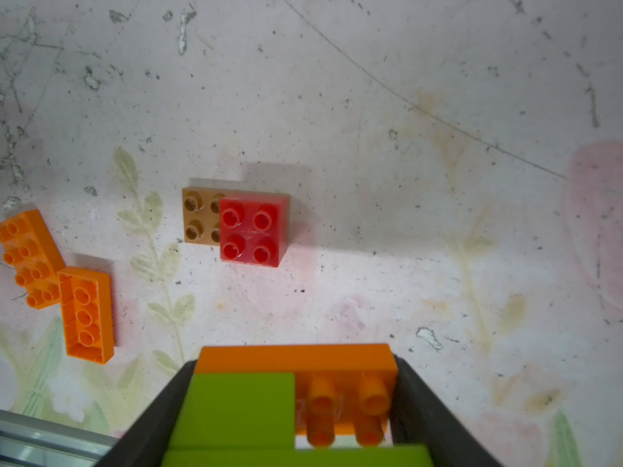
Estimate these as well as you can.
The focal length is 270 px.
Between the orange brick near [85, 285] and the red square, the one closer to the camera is the red square.
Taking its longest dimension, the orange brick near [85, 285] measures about 6.6 cm.
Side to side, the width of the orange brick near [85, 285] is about 3.6 cm.
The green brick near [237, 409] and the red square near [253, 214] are 7.9 cm apart.
